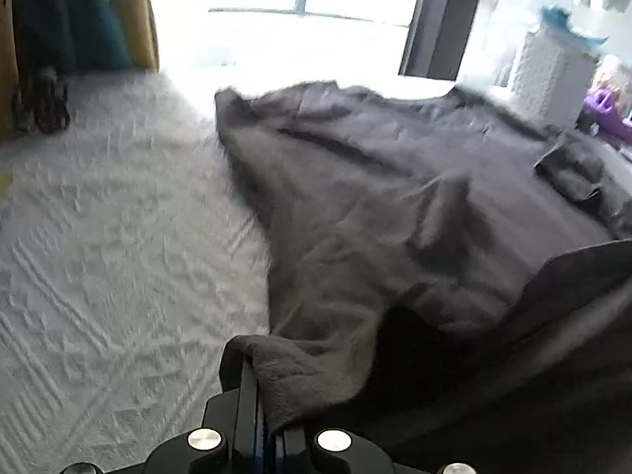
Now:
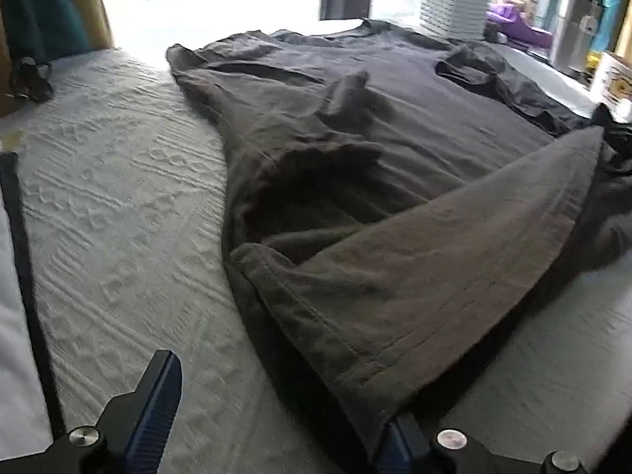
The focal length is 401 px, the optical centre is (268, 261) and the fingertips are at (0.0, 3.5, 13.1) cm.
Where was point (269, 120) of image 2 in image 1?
[339, 243]
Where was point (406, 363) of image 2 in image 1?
out of view
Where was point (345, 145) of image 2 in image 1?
[439, 304]
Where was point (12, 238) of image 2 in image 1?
out of view
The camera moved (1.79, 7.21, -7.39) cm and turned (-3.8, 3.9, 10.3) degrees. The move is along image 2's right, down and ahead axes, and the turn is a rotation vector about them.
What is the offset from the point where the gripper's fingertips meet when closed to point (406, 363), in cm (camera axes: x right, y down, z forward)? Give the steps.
Match in image 1: out of view, so can't triangulate
Depth by eye: about 12.3 cm
Right of the camera: about 4.5 cm
Down from the camera: about 3.4 cm
Offset = (right, down, depth) - fingertips = (4.5, 3.4, 12.3) - (0.0, 3.5, 13.1) = (4.5, -0.1, -0.8) cm
Would the fingertips close on that exact spot? maybe
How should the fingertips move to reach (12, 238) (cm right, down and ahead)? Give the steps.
Match in image 1: out of view, so can't triangulate
Depth by eye: about 18.1 cm
Right of the camera: about -13.6 cm
Down from the camera: about -1.2 cm
Offset = (right, down, depth) - fingertips = (-13.6, -1.2, 18.1) - (0.0, 3.5, 13.1) = (-13.6, -4.7, 5.0) cm
Would the fingertips close on that exact spot? no
